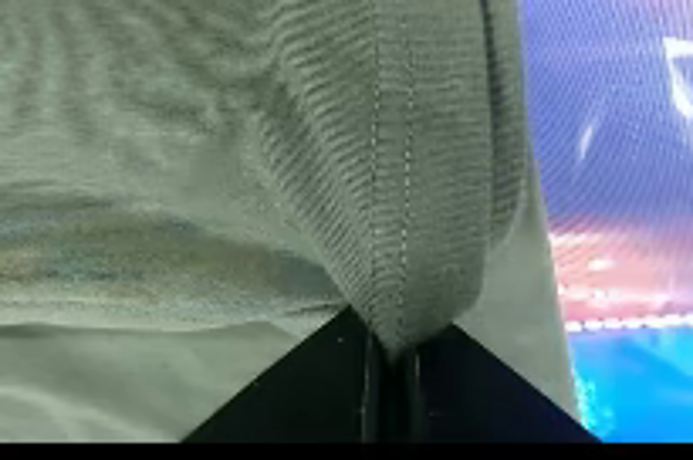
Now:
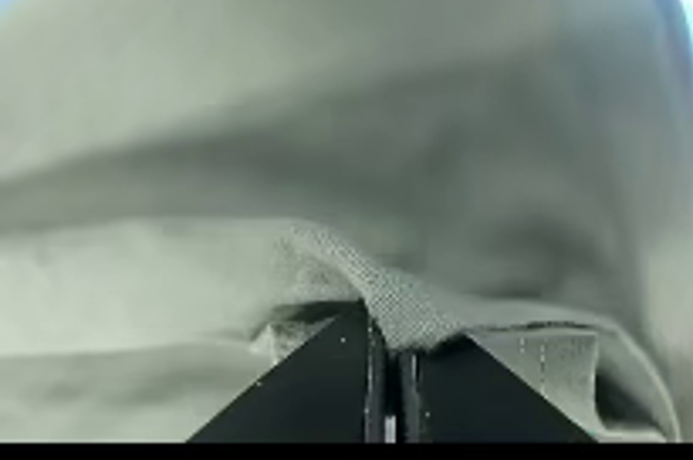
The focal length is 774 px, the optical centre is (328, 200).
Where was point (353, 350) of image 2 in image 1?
on the gripper
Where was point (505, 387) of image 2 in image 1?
on the gripper
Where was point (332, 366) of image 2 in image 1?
on the gripper
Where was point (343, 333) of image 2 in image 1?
on the gripper
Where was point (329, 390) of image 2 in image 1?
on the gripper
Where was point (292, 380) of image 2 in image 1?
on the gripper
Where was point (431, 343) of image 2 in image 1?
on the gripper
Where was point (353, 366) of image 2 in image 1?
on the gripper
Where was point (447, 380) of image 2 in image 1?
on the gripper
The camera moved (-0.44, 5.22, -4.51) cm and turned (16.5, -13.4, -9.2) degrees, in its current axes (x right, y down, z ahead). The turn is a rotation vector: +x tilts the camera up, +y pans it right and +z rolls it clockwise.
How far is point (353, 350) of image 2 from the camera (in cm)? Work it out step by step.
Match in image 1: it moves with the camera, so can't triangulate
Estimated depth ≈ 13.2 cm
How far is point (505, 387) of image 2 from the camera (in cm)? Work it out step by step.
Match in image 1: it moves with the camera, so can't triangulate
Estimated depth ≈ 11.7 cm
